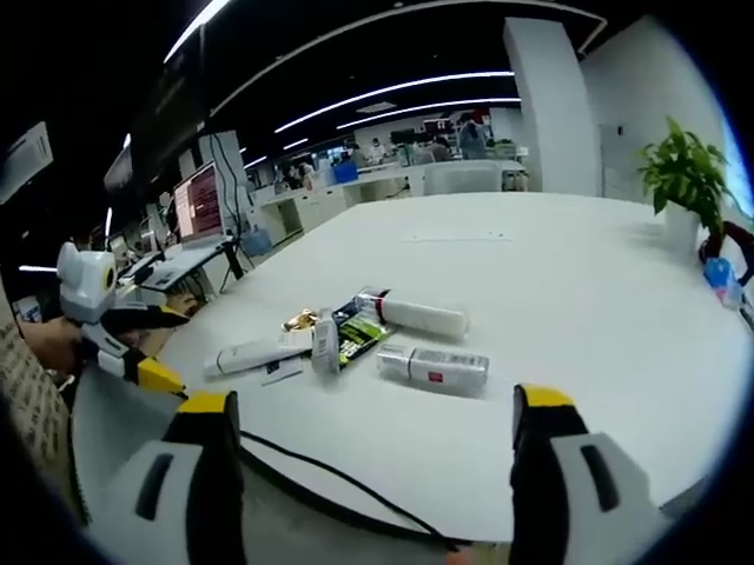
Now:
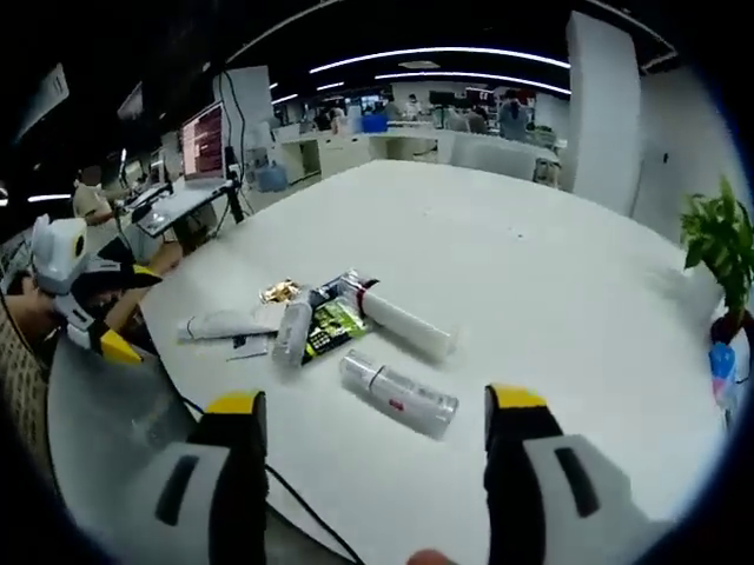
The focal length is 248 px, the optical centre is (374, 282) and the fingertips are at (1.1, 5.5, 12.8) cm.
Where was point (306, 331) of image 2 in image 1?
[337, 343]
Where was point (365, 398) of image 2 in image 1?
[405, 382]
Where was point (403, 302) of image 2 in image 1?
[416, 300]
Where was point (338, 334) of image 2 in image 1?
[366, 342]
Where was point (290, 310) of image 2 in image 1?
[319, 327]
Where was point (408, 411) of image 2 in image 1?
[446, 380]
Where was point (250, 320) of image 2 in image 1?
[280, 346]
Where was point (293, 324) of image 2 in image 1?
[326, 336]
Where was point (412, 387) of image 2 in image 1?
[445, 358]
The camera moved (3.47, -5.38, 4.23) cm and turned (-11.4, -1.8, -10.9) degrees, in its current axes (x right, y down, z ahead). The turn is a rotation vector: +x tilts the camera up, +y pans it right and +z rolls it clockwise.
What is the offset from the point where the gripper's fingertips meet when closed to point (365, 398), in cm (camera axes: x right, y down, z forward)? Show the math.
In image 1: (405, 382)
Lens distortion: small
Without the rotation = (405, 382) rotated by (11.4, 1.8, 10.9) degrees = (397, 333)
Disparity in y = 333 - 398 = -65 px
Pixels from centre = 333 - 282 = 51 px
Depth = (focal length * move down - pixels from centre * move ahead) / disparity = (248 * (-5.38) - 51 * 4.23) / (-65) = (-1334.24 - 215.73) / (-65) = -1549.97 / (-65) = 23.8 cm
Right of the camera ~ -0.9 cm
Down from the camera ~ 12.1 cm
Offset = (right, down, depth) - fingertips = (-0.9, 12.1, 23.8) - (1.1, 5.5, 12.8) = (-2.0, 6.6, 11.0) cm
Would the fingertips close on that exact spot? no
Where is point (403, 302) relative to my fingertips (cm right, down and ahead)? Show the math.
In image 1: (416, 300)
Lens distortion: small
Without the rotation = (416, 300) rotated by (11.4, 1.8, 10.9) degrees = (425, 259)
Disparity in y = 259 - 302 = -43 px
Pixels from centre = 259 - 282 = -23 px
Depth = (focal length * move down - pixels from centre * move ahead) / disparity = (248 * (-5.38) - (-23) * 4.23) / (-43) = (-1334.24 - (-97.29)) / (-43) = -1236.95 / (-43) = 28.8 cm
Right of the camera = (x - centre x) * depth / focal length = (403 - 374) * 28.8 / 248 = 3.4 cm
Down from the camera = (y - centre y) * depth / focal length = (302 - 282) * 28.8 / 248 = 2.3 cm
Offset = (right, down, depth) - fingertips = (3.4, 2.3, 28.8) - (1.1, 5.5, 12.8) = (2.3, -3.2, 16.0) cm
Would the fingertips close on that exact spot? no
